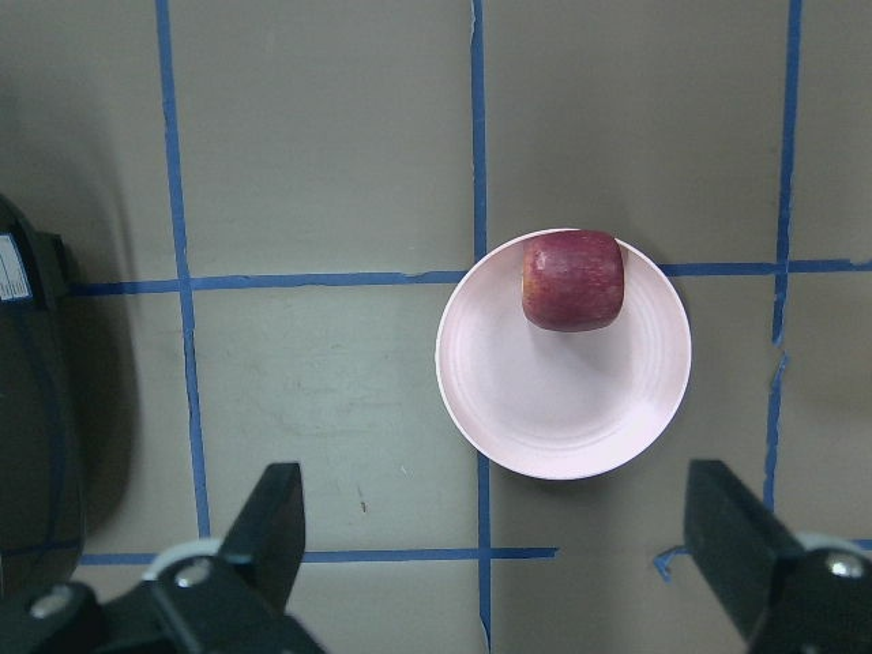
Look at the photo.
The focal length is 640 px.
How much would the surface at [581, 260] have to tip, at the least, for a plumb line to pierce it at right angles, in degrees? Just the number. 31
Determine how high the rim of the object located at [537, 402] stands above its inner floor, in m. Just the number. 0.02
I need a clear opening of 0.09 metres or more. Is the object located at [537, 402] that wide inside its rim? yes
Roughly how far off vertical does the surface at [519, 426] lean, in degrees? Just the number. 74
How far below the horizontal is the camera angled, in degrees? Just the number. 81
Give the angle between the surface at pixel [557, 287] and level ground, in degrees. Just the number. 22
